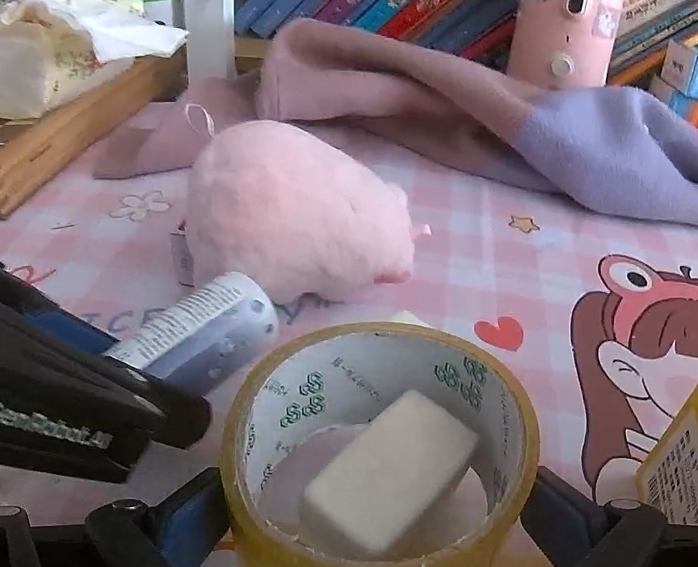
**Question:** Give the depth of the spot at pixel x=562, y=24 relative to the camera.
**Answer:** about 380 mm

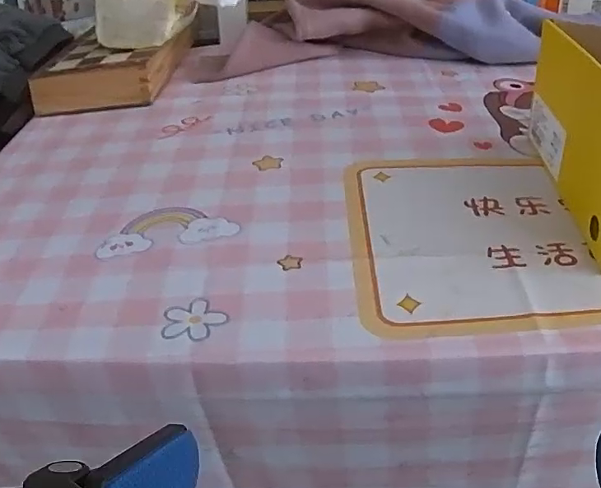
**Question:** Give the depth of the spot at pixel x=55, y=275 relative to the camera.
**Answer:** about 403 mm

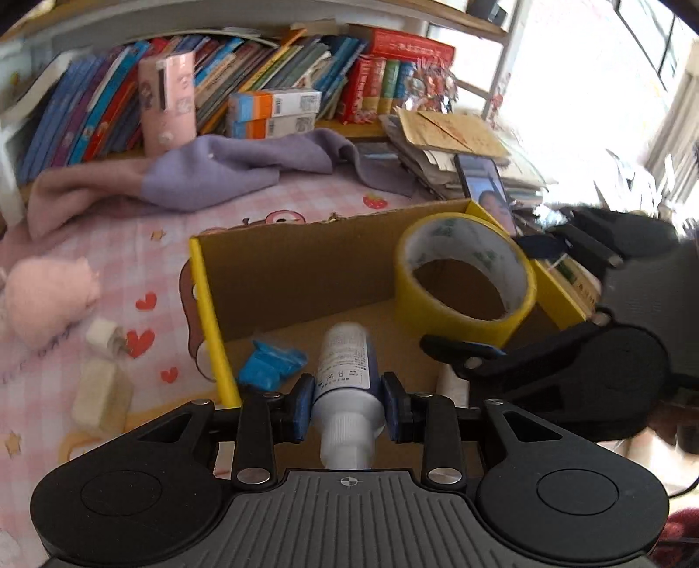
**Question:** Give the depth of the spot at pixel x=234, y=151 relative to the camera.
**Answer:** about 390 mm

